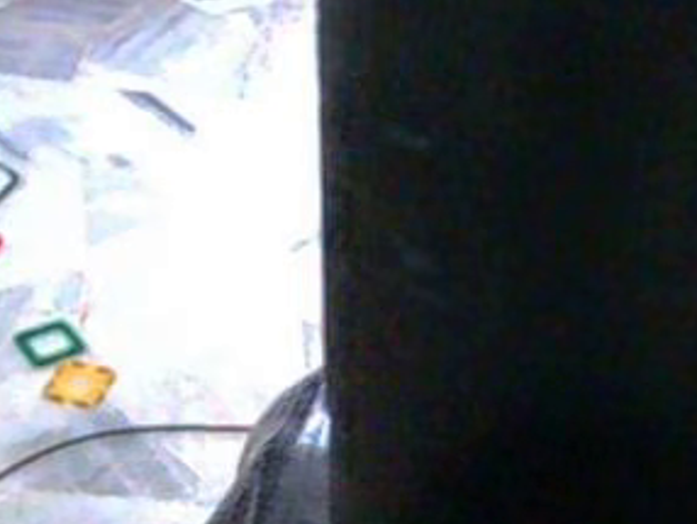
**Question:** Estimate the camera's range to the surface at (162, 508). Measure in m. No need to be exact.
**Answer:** 1.05 m

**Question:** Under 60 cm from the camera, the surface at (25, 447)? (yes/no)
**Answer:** No

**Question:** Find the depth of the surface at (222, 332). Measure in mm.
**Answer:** 1297 mm

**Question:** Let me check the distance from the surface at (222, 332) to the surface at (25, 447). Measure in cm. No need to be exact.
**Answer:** 30 cm

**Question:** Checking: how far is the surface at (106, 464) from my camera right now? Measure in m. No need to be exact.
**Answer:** 1.09 m

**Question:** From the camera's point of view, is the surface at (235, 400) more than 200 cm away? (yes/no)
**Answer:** No

